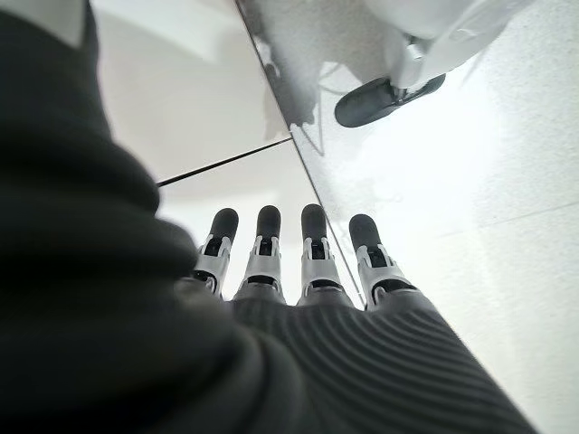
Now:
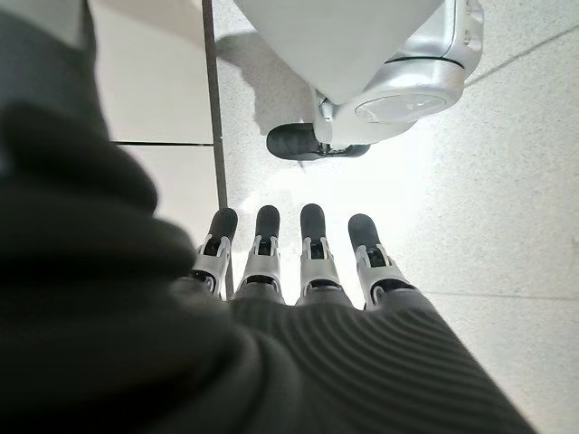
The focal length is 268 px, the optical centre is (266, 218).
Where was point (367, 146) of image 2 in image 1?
[444, 75]
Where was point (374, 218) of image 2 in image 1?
[477, 148]
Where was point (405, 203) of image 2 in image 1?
[509, 119]
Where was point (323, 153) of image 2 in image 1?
[399, 102]
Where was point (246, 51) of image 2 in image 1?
[289, 43]
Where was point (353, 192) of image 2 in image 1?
[443, 129]
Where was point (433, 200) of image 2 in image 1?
[541, 104]
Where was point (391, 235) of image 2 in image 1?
[504, 159]
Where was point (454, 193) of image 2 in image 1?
[562, 89]
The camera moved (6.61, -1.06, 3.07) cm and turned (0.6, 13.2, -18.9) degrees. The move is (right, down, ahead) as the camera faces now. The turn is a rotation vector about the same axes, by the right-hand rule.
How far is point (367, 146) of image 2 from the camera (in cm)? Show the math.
In image 1: (444, 75)
Lens distortion: small
Without the rotation = (444, 75) rotated by (-0.6, -13.2, 18.9) degrees = (396, 144)
Parallax in x = 396 - 367 = 29 px
Pixels from centre = 396 - 266 = 130 px
Depth = (focal length * move right - pixels from centre * move ahead) / parallax = (268 * 6.61 - 130 * 3.07) / 29 = (1771.48 - 399.1) / 29 = 1372.38 / 29 = 47.3 cm
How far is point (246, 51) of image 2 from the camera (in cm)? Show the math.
In image 1: (289, 43)
Lens distortion: small
Without the rotation = (289, 43) rotated by (-0.6, -13.2, 18.9) degrees = (282, 56)
Parallax in x = 282 - 246 = 36 px
Pixels from centre = 282 - 266 = 16 px
Depth = (focal length * move right - pixels from centre * move ahead) / parallax = (268 * 6.61 - 16 * 3.07) / 36 = (1771.48 - 49.12) / 36 = 1722.36 / 36 = 47.8 cm
